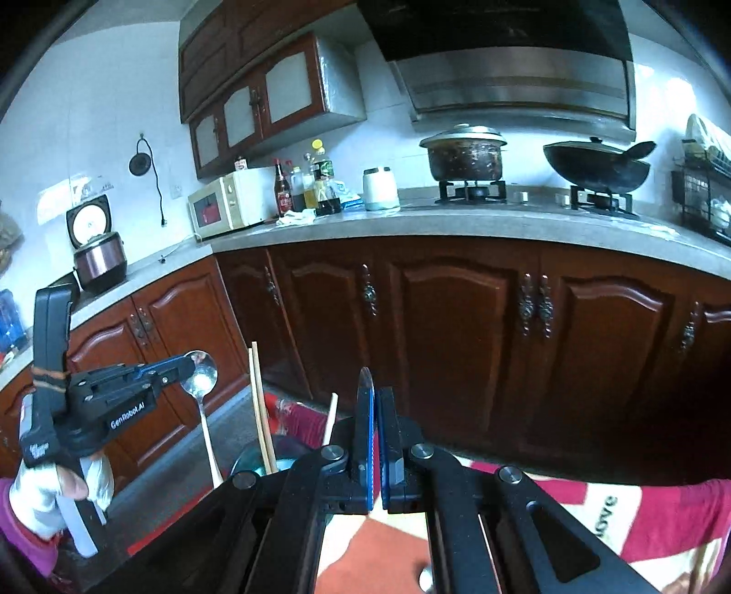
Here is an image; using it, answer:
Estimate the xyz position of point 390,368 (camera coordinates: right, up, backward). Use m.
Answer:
(0.068, -0.133, -0.853)

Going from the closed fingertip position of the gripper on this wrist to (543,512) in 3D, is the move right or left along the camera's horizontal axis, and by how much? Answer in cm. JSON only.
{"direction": "right", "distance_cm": 4.5}

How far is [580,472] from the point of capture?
62.8 cm

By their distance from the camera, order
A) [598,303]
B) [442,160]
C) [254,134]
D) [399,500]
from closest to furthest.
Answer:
[399,500]
[598,303]
[442,160]
[254,134]

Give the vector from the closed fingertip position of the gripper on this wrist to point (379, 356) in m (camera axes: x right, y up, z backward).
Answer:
(0.035, -0.060, -0.723)

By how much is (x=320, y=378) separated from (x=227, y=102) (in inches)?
57.41

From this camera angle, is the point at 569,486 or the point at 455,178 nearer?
the point at 569,486

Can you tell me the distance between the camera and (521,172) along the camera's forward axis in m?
0.817

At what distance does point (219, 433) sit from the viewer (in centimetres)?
115.6

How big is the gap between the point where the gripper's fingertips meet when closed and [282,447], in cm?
19.9

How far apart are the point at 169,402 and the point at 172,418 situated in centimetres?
7.8

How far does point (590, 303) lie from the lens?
454 millimetres

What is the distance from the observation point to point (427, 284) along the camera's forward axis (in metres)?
0.654

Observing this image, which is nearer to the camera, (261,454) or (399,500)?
(399,500)

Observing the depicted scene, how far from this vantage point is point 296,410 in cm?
44.5

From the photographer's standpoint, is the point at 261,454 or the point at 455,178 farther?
the point at 455,178

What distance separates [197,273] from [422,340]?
95.4 cm

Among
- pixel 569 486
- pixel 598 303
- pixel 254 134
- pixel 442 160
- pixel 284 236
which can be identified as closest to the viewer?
pixel 569 486

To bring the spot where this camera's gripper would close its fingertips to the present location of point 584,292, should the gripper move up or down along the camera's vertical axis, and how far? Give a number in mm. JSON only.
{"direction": "up", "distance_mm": 103}

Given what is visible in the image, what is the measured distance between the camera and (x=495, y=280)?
0.560m

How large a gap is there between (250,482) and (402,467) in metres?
0.044

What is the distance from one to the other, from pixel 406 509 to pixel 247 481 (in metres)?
0.046

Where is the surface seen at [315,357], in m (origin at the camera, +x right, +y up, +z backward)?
(-0.195, -0.120, -1.033)

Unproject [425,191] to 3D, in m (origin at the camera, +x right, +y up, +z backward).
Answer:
(0.233, 0.545, -1.044)

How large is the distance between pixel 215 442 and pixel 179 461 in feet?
0.734

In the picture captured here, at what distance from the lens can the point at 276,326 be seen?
1.063 metres

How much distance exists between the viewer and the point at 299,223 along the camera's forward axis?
2.630ft
